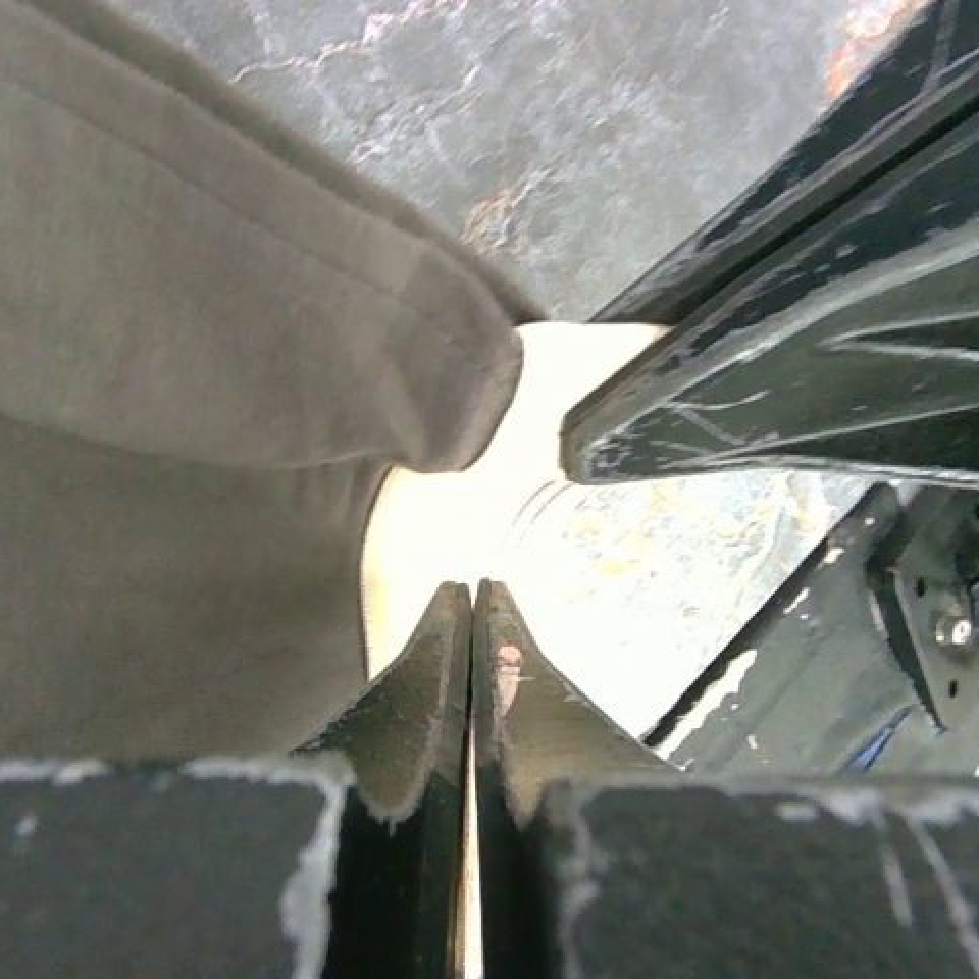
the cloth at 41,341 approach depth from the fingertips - 0.02 m
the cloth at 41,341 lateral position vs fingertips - 0.07 m left
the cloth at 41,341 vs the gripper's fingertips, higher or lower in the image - higher
